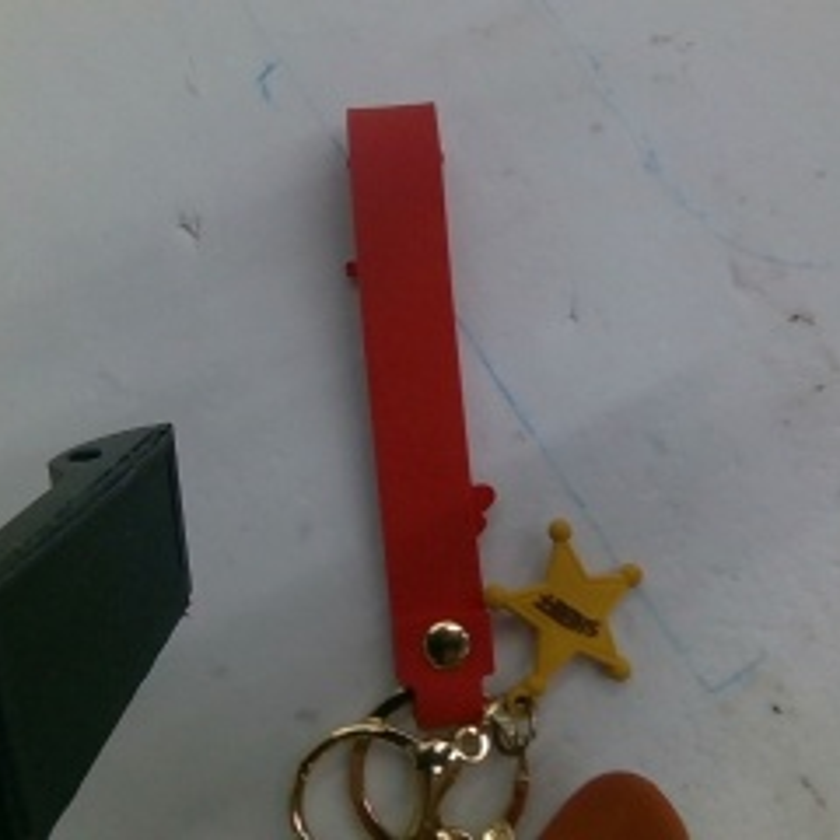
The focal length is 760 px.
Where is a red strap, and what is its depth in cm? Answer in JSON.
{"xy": [435, 502], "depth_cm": 13.1}
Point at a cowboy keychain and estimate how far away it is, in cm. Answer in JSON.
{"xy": [477, 726], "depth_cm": 12.7}
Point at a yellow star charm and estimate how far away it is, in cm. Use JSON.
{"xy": [565, 607], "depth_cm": 13.2}
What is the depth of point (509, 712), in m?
0.13
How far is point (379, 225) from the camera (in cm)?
13.3
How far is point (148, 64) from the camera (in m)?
0.15
